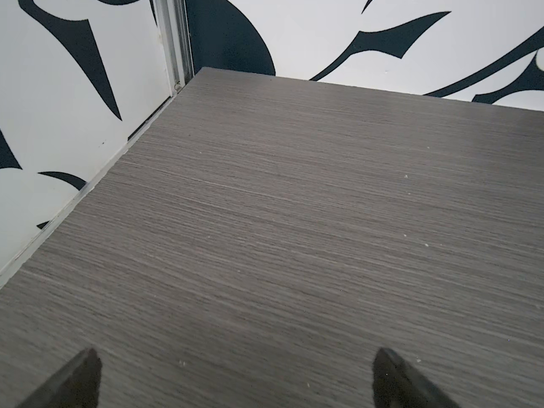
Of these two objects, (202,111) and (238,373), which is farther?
(202,111)

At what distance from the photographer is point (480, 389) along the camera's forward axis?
0.16m

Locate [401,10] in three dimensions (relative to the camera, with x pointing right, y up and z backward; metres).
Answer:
(0.153, 0.220, -0.374)

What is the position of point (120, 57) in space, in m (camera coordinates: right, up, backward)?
(-0.191, 0.173, -0.330)

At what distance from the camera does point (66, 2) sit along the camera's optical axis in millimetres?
251

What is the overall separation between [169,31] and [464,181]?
0.41 m

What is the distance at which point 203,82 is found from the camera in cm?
39.4

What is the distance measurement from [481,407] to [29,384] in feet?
0.78

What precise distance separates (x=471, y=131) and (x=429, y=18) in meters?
0.14

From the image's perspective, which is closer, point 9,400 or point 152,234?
point 9,400

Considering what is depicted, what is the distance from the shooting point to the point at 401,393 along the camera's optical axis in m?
0.09

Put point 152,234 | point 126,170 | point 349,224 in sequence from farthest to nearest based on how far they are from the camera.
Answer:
point 126,170 > point 349,224 > point 152,234

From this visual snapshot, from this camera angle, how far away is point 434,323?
187 millimetres

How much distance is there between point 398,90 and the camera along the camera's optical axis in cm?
43.3

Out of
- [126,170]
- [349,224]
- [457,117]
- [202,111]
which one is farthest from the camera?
[457,117]

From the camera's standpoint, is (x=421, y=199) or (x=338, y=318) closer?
(x=338, y=318)

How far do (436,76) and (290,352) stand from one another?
1.325 feet

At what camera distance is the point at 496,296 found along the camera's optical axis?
0.669 feet

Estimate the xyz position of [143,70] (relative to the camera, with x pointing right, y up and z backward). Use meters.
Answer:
(-0.182, 0.175, -0.374)

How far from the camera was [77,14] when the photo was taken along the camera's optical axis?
0.26m

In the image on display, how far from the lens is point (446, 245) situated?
0.23 metres

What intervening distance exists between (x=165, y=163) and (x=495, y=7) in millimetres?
404

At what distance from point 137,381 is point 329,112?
32.1 centimetres
